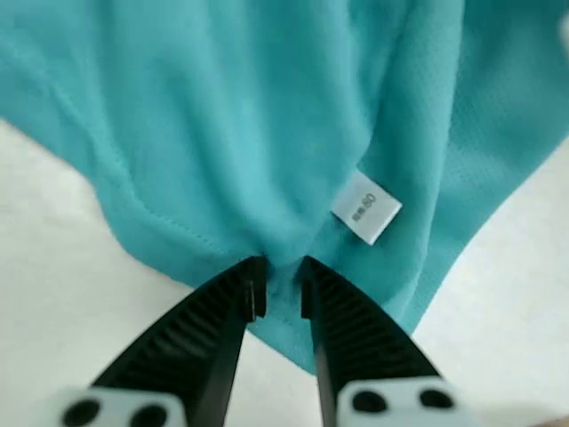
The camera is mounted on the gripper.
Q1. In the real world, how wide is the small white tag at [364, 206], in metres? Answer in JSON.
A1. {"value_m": 0.018}

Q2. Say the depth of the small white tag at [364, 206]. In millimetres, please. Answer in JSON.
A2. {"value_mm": 127}

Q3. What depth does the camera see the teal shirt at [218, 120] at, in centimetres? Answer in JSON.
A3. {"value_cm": 12.1}

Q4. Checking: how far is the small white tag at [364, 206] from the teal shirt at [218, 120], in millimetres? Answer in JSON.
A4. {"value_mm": 53}

